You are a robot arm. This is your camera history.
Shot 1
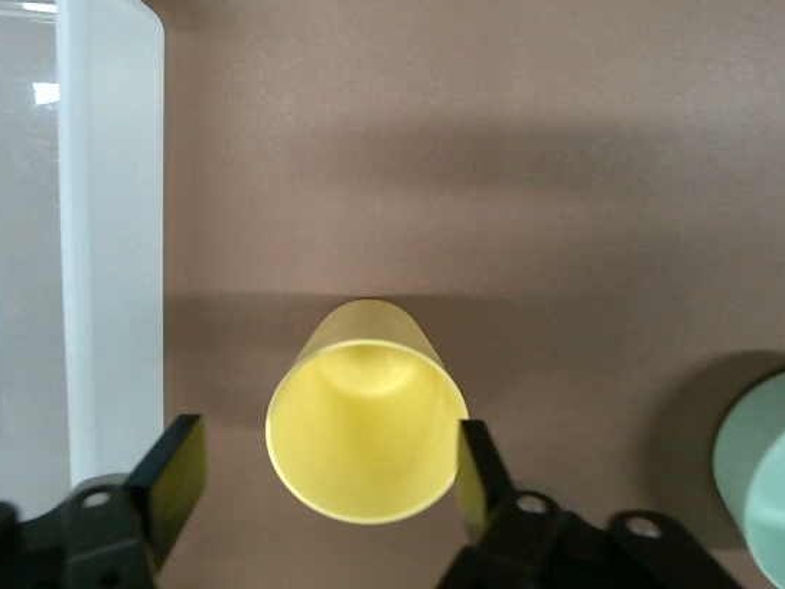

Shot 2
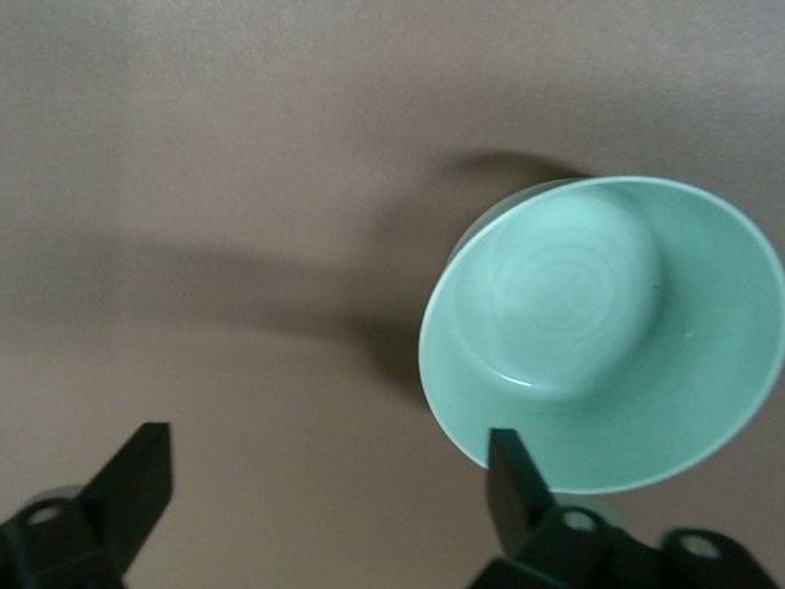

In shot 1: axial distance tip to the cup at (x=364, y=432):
10.6 cm.
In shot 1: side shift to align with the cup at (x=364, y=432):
Right: 1.0 cm.
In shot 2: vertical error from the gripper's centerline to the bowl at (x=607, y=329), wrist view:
Up: 2.2 cm.
